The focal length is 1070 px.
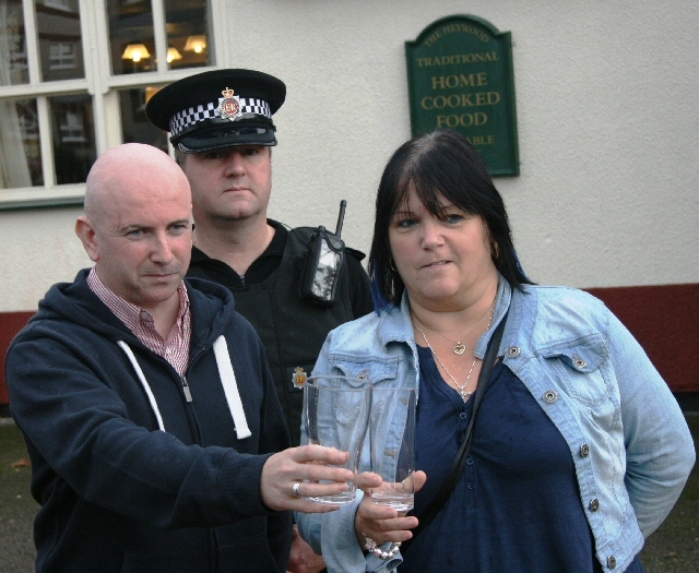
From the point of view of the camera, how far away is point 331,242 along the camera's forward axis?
11.1 feet

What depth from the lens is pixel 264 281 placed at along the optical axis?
130 inches

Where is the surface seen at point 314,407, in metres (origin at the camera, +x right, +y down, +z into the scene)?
(-0.07, 0.23, 2.03)

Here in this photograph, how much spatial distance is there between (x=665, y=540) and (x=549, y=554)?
3.18m

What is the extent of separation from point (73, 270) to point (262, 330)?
14.5ft

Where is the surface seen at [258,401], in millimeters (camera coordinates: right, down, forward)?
(-219, 275, 2566)

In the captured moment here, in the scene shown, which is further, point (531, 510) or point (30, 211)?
point (30, 211)

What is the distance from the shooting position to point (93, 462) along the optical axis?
6.84ft

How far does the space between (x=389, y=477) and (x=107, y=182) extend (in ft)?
2.85

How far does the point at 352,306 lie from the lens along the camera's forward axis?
136 inches

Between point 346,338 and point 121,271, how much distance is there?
1.99 ft

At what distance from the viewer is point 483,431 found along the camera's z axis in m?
2.41

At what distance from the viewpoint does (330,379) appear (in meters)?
2.08

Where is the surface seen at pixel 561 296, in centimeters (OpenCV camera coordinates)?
(52, 2, 263)

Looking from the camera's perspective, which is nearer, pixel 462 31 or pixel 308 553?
pixel 308 553

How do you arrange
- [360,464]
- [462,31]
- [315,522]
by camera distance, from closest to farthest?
[360,464], [315,522], [462,31]

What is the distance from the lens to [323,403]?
2020 millimetres

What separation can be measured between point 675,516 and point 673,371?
4.94ft

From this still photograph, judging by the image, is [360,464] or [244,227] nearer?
[360,464]

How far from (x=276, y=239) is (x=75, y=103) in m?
4.50

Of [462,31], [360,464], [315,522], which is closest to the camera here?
[360,464]

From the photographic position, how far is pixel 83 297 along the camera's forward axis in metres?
2.38

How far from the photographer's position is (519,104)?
22.1 feet
